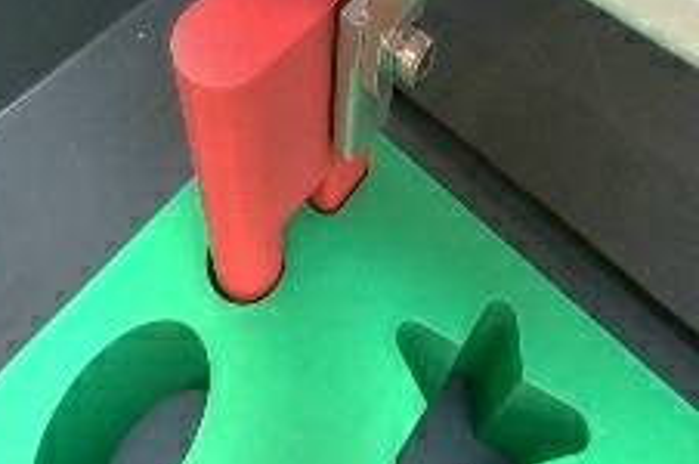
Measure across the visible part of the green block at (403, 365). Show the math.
Physical size ≈ 19.2 cm
Edges: (10, 365), (638, 365)
Size in the image = 638 − 10 = 628 px
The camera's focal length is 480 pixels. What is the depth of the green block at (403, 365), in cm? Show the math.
Depth = focal length × physical size / size in the image = 480 × 19.2 / 628 = 14.7 cm
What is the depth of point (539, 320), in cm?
15.3
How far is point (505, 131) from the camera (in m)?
0.233
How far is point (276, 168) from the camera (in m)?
0.123
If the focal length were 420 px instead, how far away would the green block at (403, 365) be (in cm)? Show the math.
Depth = focal length × physical size / size in the image = 420 × 19.2 / 628 = 12.8 cm
